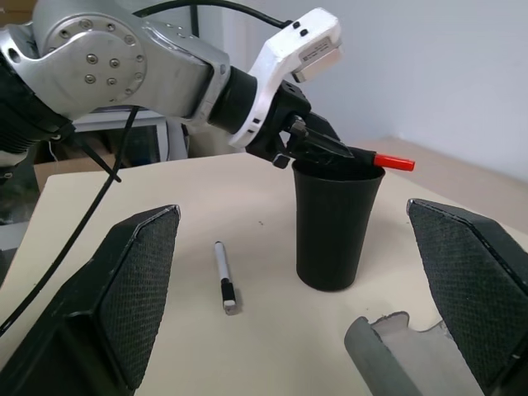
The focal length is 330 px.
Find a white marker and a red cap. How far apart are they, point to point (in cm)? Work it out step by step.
White marker: at (228, 290), depth ≈ 29.1 cm
Red cap: at (385, 161), depth ≈ 27.2 cm
Gap across the image ≈ 17.6 cm
Depth gap = 29.1 − 27.2 = 1.9 cm
Straight-line distance = √(gap across the image² + depth gap²) = √(17.6² + 1.9²) = 17.7 cm
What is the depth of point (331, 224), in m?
0.265
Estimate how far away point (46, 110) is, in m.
0.195
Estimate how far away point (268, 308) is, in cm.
28.7
